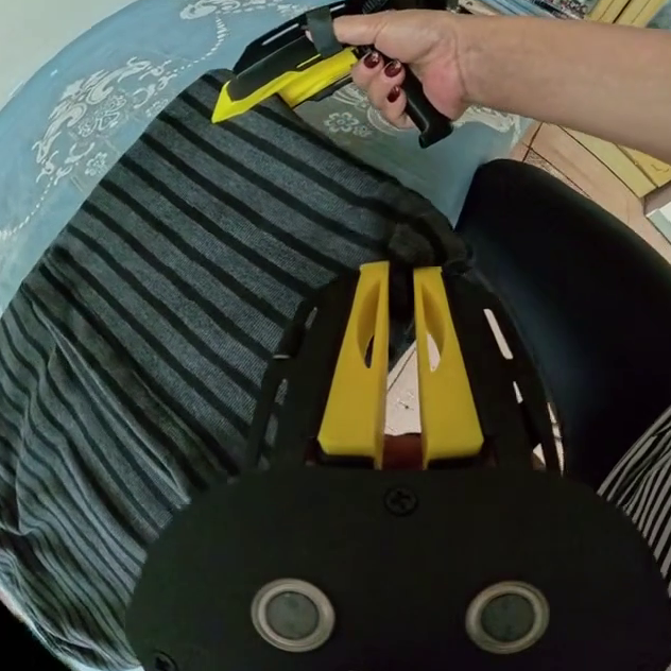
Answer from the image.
quick q: the spot at <310, 418> farther from cam than the spot at <224, 516>? Answer yes or no. yes
The spot at <328, 326> is how far from the spot at <310, 418>? The spot at <310, 418> and the spot at <328, 326> are 32 mm apart.
How far do you reckon the spot at <224, 516> is from the spot at <558, 159>? The real-world distance between the spot at <224, 516> and the spot at <558, 159> is approximately 1581 mm.
Which object has the greater depth, the spot at <558, 159> or the spot at <317, 378>? Of the spot at <558, 159> and the spot at <317, 378>, the more distant from the viewpoint is the spot at <558, 159>.
what depth is the spot at <499, 211> at The estimated depth of the spot at <499, 211> from the camera is 268 mm.
Camera-to-spot at <328, 326> range? The estimated depth of the spot at <328, 326> from the camera is 96 mm.
